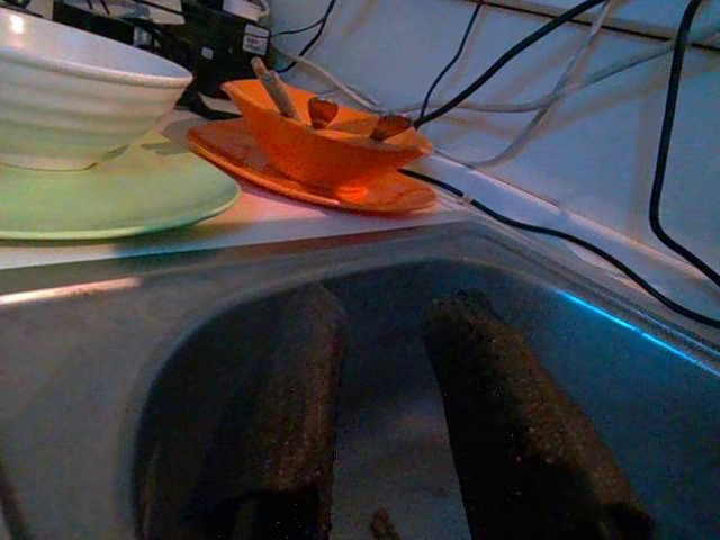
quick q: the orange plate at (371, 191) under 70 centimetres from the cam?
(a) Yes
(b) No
a
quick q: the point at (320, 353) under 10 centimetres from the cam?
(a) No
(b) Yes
b
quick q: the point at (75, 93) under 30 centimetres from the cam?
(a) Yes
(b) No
a
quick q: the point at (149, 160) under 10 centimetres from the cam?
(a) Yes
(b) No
b
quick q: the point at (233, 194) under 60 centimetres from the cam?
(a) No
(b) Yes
b
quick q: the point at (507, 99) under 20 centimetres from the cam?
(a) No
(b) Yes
a
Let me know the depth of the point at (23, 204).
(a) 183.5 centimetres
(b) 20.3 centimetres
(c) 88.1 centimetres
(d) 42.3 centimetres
b
